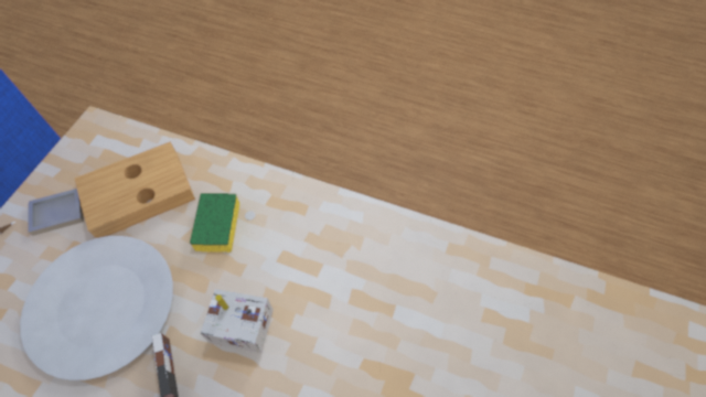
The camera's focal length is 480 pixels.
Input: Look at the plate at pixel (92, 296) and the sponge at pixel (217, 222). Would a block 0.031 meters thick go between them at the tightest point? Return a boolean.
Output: True
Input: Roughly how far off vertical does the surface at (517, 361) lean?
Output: About 90°
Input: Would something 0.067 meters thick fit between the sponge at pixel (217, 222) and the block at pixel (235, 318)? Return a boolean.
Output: True
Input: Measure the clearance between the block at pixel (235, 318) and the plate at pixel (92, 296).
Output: About 0.085 meters
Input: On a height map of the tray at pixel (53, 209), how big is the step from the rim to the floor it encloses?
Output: About 0.008 meters
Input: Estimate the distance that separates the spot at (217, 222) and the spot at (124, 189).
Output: About 0.211 meters
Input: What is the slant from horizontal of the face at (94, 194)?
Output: About 0°
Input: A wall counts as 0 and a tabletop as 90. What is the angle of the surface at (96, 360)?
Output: About 77°
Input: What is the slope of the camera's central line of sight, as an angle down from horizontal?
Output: About 59°
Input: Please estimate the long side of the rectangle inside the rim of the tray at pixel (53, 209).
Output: About 0.083 meters
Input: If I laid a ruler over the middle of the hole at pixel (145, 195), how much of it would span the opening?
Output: About 0.037 meters
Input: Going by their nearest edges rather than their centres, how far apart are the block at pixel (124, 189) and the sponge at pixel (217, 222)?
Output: About 0.023 meters
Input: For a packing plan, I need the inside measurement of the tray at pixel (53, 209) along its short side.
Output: About 0.058 meters
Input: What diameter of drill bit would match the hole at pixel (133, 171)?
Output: About 0.036 meters
